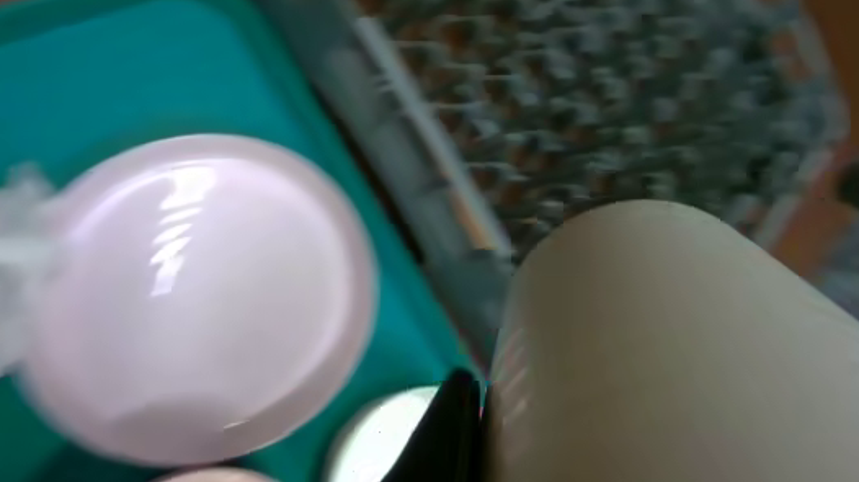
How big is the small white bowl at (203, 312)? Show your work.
True size ≈ 18.8 cm
Edge pixels: (168, 465), (244, 137)
Size in pixels = sqrt((244 - 168)^2 + (465 - 137)^2) = 337 px
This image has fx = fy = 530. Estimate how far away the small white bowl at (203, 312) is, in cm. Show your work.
Depth = focal length * true size / size in pixels = 530 * 18.8 / 337 = 29.6 cm
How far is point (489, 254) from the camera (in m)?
0.333
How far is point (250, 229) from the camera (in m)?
0.333
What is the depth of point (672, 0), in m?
0.549
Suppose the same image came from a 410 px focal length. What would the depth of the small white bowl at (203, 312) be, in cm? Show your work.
Depth = focal length * true size / size in pixels = 410 * 18.8 / 337 = 22.9 cm
